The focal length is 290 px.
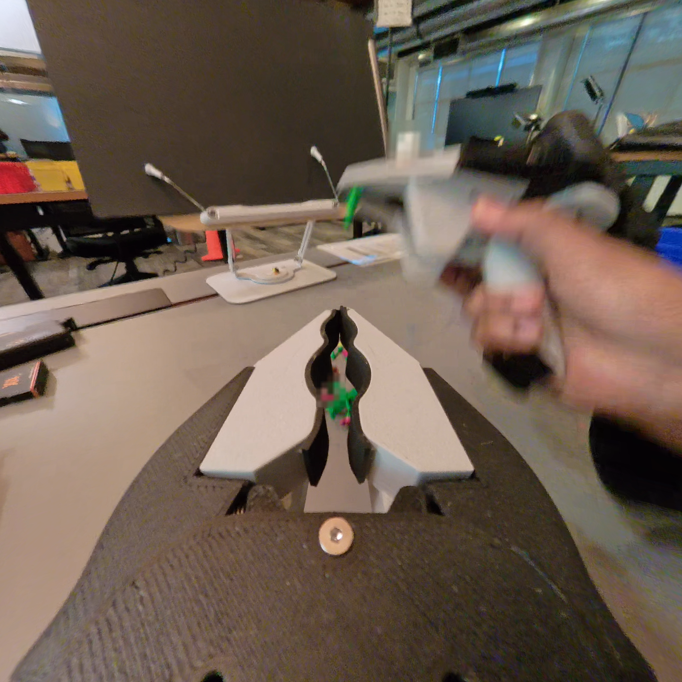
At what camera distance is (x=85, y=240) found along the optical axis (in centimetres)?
166.4

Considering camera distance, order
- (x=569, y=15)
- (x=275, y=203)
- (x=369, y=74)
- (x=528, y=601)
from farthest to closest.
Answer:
(x=569, y=15)
(x=369, y=74)
(x=275, y=203)
(x=528, y=601)

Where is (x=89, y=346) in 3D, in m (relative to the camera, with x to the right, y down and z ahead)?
(-0.324, 0.007, 0.368)

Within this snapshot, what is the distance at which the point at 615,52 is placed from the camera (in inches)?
185.37

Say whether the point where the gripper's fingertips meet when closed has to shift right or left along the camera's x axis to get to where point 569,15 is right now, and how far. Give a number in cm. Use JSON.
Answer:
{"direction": "right", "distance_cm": 354.7}

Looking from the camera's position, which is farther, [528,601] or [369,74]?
[369,74]

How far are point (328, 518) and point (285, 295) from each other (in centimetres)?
48.0

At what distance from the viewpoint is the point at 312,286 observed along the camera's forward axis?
21.39 inches

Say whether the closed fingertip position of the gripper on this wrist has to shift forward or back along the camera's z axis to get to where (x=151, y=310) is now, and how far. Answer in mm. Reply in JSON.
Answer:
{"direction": "forward", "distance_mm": 310}

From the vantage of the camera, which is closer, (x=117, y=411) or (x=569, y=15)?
(x=117, y=411)

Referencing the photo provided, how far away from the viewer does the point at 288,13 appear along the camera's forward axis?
0.424 m

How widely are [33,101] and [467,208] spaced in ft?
22.278

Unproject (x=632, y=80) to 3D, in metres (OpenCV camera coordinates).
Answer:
(4.785, -4.272, 4.698)

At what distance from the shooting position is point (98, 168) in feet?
1.161

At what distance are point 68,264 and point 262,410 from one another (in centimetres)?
404.4

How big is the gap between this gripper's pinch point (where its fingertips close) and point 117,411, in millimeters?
256

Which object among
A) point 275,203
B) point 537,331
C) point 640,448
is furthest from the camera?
point 275,203

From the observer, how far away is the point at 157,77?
370 millimetres

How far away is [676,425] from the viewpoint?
0.405ft

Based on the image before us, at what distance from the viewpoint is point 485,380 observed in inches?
12.07

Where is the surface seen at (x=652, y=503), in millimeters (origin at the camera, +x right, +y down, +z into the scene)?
(197, 103, 181)

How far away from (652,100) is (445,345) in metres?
7.561

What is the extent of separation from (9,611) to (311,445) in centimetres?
21.8

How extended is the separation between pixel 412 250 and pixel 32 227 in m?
1.862

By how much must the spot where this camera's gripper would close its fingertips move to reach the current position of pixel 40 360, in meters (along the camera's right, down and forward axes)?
(-0.332, 0.036, 0.163)

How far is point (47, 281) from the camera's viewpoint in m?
2.470

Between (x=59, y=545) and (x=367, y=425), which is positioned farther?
(x=59, y=545)
